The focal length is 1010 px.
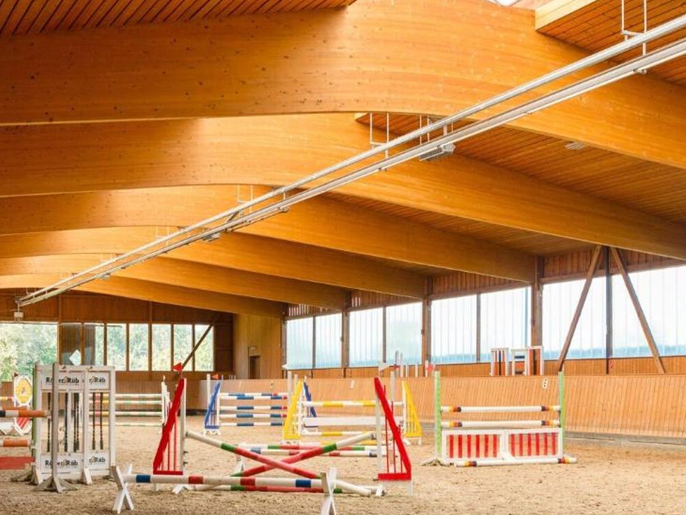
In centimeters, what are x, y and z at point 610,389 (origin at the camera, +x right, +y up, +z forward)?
(540, -269, 2071)

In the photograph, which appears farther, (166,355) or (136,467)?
(166,355)

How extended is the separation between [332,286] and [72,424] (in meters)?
20.7

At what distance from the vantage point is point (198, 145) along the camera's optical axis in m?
15.9

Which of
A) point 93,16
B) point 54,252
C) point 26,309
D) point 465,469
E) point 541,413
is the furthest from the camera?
point 26,309

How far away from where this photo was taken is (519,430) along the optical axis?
15.9 m

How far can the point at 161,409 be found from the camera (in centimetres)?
1142

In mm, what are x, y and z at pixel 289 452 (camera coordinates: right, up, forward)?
(-713, -2597, 13254)

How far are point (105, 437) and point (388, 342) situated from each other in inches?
557

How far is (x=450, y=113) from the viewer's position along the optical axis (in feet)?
42.3

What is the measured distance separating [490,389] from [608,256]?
13.9ft

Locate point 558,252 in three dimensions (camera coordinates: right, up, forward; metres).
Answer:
(5.37, 0.07, 25.98)

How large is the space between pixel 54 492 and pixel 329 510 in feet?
11.1

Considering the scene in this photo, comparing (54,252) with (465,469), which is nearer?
(465,469)

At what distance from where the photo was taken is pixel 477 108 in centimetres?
1259

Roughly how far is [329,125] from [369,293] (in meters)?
17.3

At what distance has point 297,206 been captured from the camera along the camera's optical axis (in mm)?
22222

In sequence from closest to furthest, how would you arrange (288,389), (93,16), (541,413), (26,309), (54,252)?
(93,16), (541,413), (54,252), (288,389), (26,309)

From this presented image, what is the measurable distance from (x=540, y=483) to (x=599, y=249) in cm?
1375

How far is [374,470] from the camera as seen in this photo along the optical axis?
41.8 ft

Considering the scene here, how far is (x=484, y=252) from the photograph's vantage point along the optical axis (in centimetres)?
2595

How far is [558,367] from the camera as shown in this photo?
25.6 m

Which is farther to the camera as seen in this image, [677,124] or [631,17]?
[677,124]
